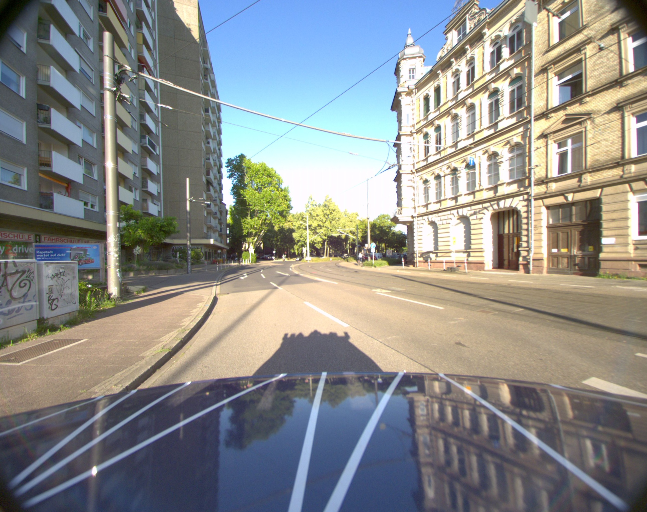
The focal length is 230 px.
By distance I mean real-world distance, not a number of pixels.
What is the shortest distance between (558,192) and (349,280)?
12250mm

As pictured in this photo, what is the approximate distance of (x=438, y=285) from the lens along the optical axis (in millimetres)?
11204

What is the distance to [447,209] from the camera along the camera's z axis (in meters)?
18.3

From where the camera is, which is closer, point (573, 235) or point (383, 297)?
point (383, 297)

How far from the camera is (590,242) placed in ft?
37.7

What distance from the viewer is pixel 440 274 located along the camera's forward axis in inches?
677

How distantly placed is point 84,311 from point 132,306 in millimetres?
1569

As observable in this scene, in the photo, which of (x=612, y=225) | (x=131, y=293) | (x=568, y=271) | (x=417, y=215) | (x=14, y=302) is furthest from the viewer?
(x=417, y=215)

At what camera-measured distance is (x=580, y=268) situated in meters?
11.8

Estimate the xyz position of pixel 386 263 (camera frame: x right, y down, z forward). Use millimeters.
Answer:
(8083, 621, 29671)

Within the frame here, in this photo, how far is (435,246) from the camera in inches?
789

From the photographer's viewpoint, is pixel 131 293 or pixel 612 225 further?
pixel 612 225

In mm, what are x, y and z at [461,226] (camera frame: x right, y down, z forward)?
(10691, -2459, 17707)

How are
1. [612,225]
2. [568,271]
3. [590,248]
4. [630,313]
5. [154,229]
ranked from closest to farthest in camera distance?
[630,313] < [612,225] < [590,248] < [568,271] < [154,229]

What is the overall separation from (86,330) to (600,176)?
20.2 meters

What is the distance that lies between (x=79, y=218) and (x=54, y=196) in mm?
2369

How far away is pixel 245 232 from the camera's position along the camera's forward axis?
5258 cm

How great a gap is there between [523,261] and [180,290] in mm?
19338

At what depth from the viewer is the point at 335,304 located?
7494mm

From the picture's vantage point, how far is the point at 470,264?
55.3 ft

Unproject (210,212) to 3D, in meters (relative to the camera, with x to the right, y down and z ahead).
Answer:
(-21.42, -8.65, 42.59)

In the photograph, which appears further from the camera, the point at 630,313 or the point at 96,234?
the point at 96,234

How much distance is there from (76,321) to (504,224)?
70.6 ft
